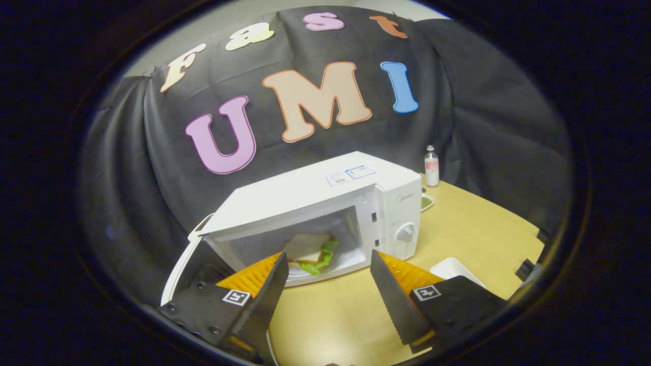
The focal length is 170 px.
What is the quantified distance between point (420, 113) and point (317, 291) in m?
0.857

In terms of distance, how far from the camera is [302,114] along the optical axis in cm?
51.1

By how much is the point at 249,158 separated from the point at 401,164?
631 millimetres

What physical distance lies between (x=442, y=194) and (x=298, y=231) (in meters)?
0.556

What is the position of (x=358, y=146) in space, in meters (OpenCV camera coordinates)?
(0.130, -0.181, 0.603)

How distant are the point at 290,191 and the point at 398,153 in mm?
546

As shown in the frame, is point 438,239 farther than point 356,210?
Yes

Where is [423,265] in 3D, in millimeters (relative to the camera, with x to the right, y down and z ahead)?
(235, 209, 294)

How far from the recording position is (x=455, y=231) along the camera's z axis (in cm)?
33.9

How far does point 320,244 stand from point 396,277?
0.294 metres

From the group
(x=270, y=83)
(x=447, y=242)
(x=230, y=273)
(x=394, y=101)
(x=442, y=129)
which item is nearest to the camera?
(x=230, y=273)

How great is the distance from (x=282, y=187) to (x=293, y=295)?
30.2 centimetres

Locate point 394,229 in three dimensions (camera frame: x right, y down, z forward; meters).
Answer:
(0.124, 0.085, 0.264)

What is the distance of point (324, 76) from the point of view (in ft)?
1.503

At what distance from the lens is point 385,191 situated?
234 millimetres

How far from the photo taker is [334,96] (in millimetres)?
499

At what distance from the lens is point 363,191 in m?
0.254

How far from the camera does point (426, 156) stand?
0.553 metres

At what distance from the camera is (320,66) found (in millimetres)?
437

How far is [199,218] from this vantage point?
0.594 m

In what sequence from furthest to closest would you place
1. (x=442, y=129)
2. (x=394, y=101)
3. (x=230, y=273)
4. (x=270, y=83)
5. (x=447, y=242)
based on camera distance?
(x=442, y=129) > (x=394, y=101) > (x=270, y=83) > (x=447, y=242) > (x=230, y=273)

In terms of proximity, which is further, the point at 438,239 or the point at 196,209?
the point at 196,209

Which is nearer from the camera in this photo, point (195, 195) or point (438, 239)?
point (438, 239)
